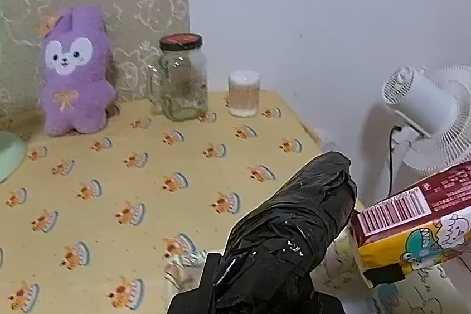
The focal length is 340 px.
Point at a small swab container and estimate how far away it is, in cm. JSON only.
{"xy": [243, 95], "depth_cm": 58.4}
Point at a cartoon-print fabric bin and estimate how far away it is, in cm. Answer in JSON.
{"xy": [443, 311], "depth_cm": 20.7}
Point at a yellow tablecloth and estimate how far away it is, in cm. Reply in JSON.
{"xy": [81, 232], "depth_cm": 36.5}
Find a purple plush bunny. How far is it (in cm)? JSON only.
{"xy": [76, 71], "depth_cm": 49.0}
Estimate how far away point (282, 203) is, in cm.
11.1
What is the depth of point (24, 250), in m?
0.332
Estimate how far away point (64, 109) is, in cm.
50.6
